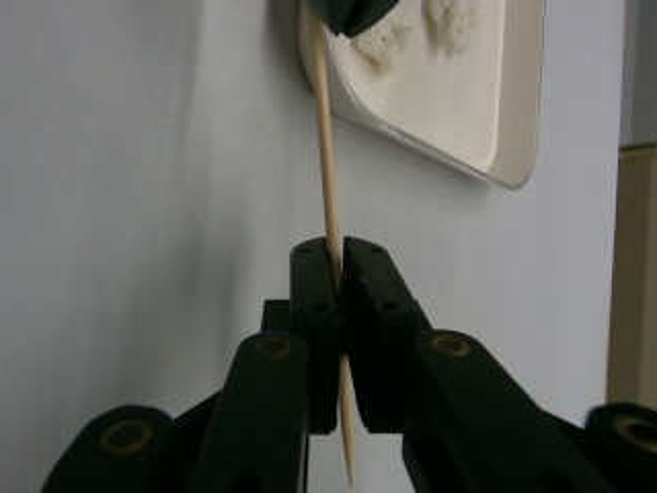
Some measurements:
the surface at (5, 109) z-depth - 0.08 meters
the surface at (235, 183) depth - 0.12 meters
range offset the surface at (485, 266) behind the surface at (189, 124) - 0.12 meters
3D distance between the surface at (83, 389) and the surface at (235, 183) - 0.06 meters
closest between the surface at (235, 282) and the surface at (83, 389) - the surface at (83, 389)
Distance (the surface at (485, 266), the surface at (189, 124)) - 0.17 meters
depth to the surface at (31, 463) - 0.09 meters
